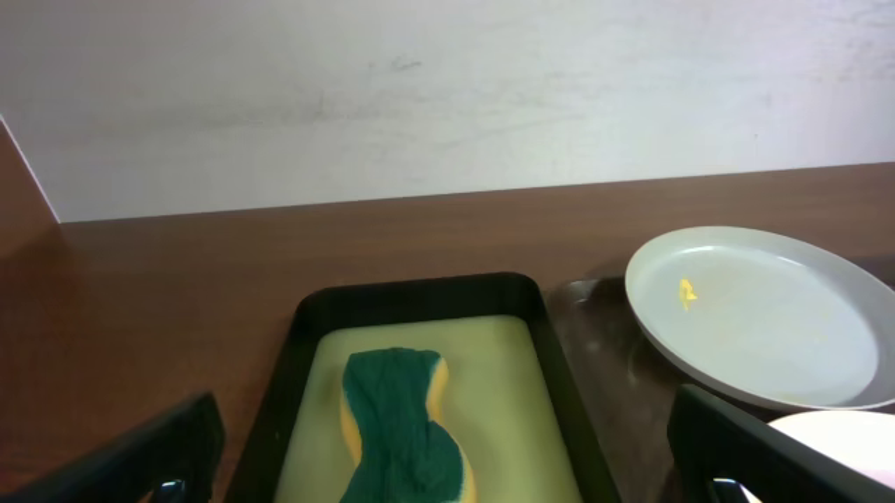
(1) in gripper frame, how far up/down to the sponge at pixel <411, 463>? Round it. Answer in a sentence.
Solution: The TCP, moving up or down in the gripper's own frame to center on the sponge at pixel <411, 463>, needs to go 13 cm down.
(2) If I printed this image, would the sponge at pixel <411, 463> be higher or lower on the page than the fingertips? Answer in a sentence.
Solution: In the image, the sponge at pixel <411, 463> appears lower than the fingertips.
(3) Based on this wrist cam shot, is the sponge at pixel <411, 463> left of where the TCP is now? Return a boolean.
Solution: True
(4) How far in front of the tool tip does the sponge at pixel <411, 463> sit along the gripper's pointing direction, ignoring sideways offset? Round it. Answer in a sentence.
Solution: The gripper's remaining advance to be level with the sponge at pixel <411, 463> is 9 cm.
